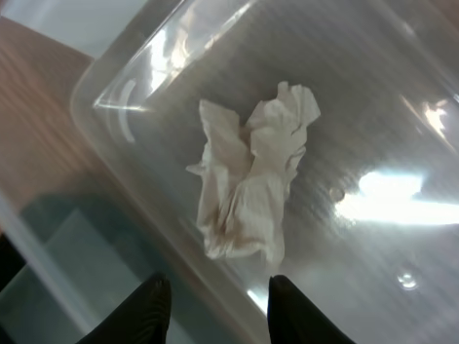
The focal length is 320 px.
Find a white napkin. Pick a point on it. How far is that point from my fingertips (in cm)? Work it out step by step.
Where the fingertips would meet: at (217, 288), depth ≈ 9.5 cm
White napkin: at (242, 230), depth ≈ 13.7 cm
Ahead = object depth − fingertip depth = 13.7 − 9.5 = 4.2 cm
Right of the fingertips ≈ 1.0 cm
Down from the fingertips ≈ -1.0 cm
Straight-line distance = √(ahead² + right² + down²) = √(4.2² + 1.0² + (-1.0)²) = 4.4 cm
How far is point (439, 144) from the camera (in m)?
0.17
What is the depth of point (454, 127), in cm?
16.8
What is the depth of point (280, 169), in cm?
14.4
